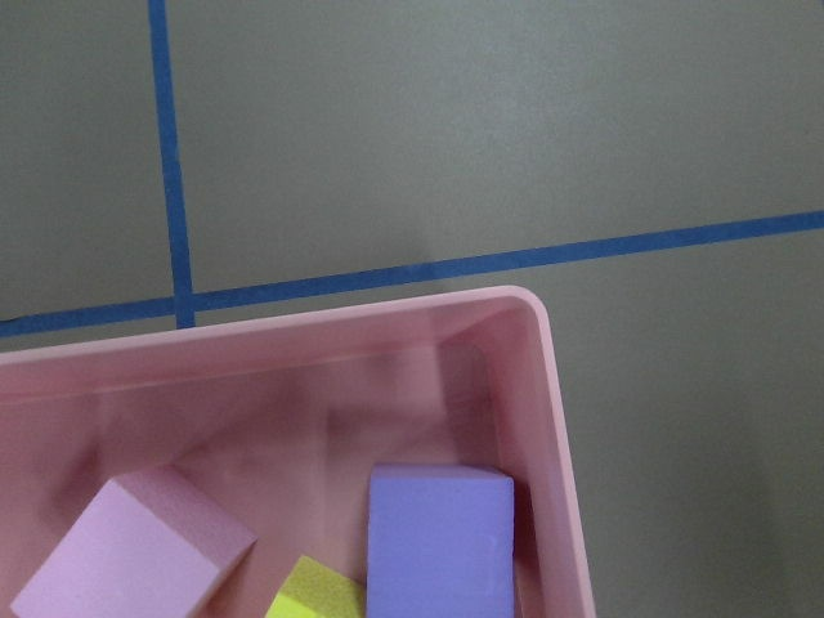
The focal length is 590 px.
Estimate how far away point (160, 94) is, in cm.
34.4
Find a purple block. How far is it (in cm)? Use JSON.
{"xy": [442, 520], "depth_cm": 24.4}
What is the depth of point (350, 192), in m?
0.337
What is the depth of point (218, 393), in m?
0.318
